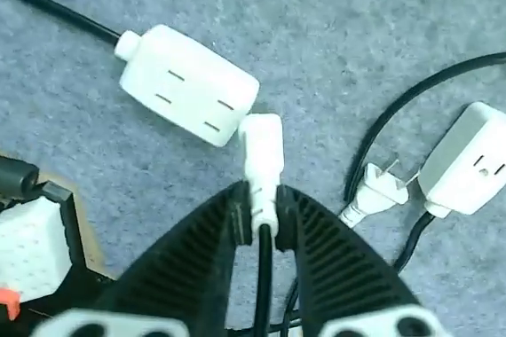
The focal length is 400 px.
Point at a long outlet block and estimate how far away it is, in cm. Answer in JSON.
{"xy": [188, 97], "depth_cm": 16.0}
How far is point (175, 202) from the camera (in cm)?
20.9
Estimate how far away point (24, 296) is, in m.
0.214
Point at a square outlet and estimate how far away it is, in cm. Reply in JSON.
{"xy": [479, 159], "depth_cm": 17.0}
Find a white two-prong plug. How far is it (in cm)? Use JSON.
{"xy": [262, 155], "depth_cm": 13.5}
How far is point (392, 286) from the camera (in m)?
0.087
